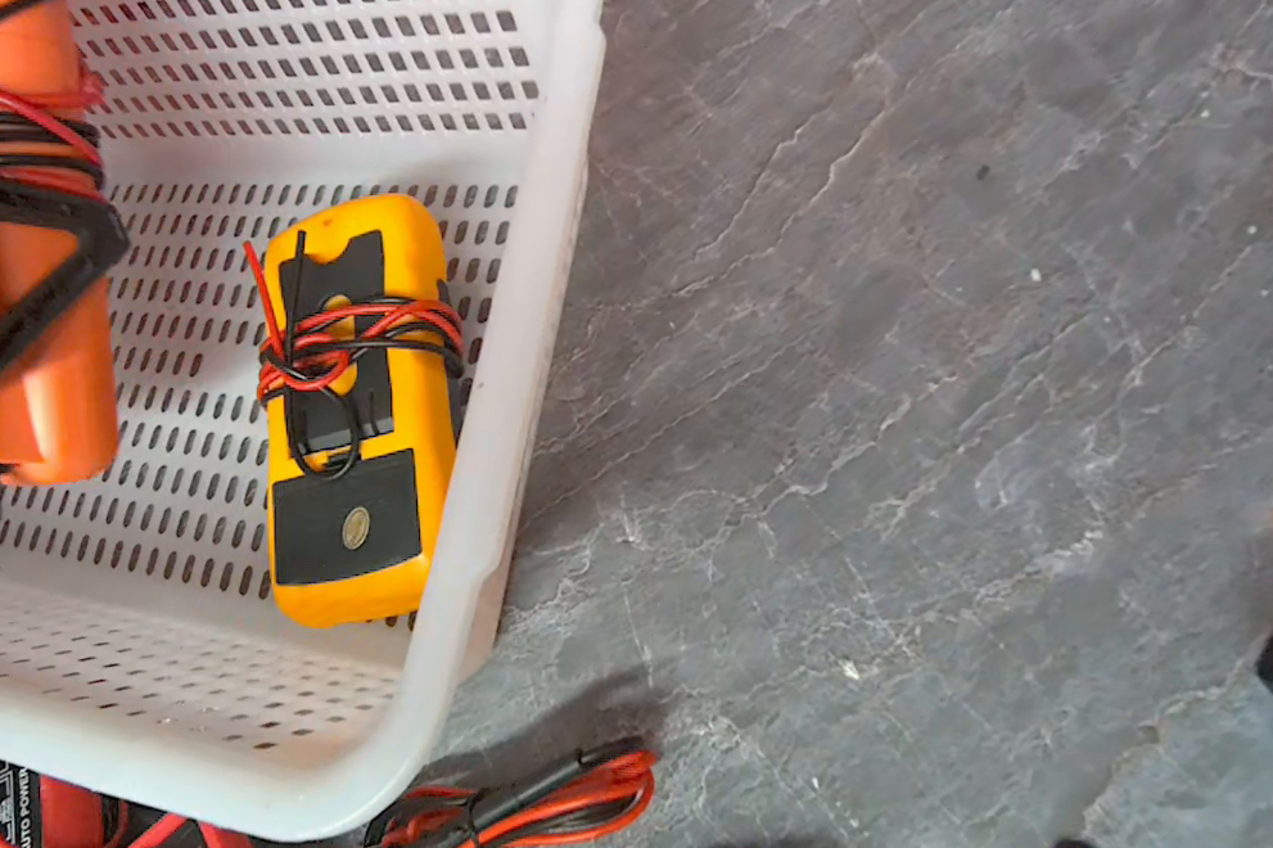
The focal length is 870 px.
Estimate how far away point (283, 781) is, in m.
0.201
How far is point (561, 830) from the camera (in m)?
0.255
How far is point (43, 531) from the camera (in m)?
0.369
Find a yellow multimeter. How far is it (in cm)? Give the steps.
Location: (362, 323)
Endpoints: (360, 199), (360, 621)
Apparent size = 621 − 199 = 422 px
True size ≈ 13.7 cm
Depth = focal length × true size / apparent size = 870 × 13.7 / 422 = 28.2 cm
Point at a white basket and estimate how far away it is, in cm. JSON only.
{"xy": [346, 34], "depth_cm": 31.9}
